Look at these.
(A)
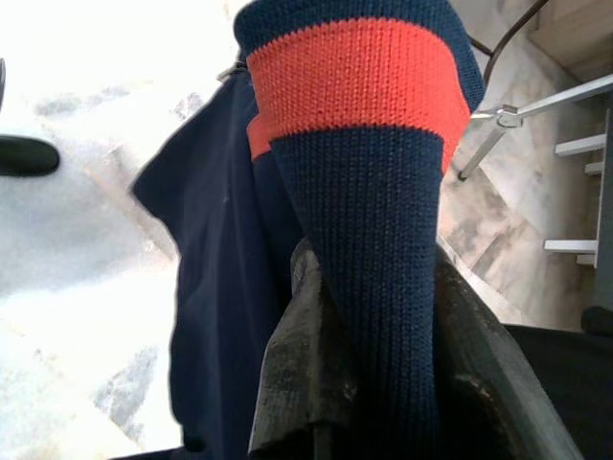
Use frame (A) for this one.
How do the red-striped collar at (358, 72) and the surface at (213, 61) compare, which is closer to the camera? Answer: Going with the red-striped collar at (358, 72).
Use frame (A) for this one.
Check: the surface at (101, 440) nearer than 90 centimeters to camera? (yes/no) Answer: Yes
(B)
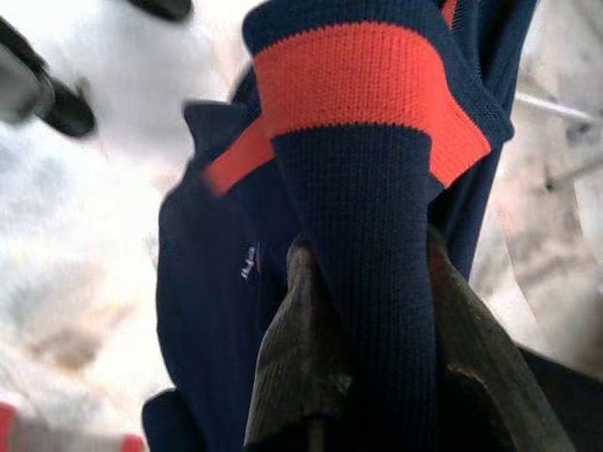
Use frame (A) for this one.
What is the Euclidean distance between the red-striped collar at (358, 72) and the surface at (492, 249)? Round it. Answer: Straight line: 130 centimeters.
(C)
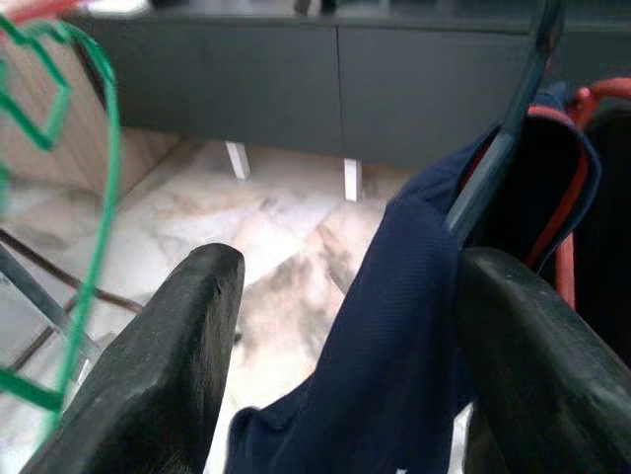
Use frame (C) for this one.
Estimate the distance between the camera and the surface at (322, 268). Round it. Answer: Roughly 98 centimeters.
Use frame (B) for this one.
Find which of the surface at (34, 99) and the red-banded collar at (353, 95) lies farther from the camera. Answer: The farther one is the surface at (34, 99).
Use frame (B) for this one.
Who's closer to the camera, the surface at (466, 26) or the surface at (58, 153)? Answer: The surface at (466, 26) is closest.
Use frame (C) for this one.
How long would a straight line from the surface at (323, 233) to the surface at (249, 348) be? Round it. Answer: It comes to 36 centimeters.
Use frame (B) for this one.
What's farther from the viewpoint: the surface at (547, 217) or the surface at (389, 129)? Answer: My answer is the surface at (547, 217).
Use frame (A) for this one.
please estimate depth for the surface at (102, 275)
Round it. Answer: It's roughly 70 centimeters from the lens.
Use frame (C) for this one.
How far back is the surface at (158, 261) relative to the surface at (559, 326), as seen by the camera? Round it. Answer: Roughly 98 centimeters.
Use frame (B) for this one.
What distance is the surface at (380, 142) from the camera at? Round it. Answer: 6 centimeters from the camera.
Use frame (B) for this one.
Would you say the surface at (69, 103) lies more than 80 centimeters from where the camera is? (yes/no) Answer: No
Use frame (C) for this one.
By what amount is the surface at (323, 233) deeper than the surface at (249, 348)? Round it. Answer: Around 20 centimeters deeper.
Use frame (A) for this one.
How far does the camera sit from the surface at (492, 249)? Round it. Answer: Around 121 centimeters.
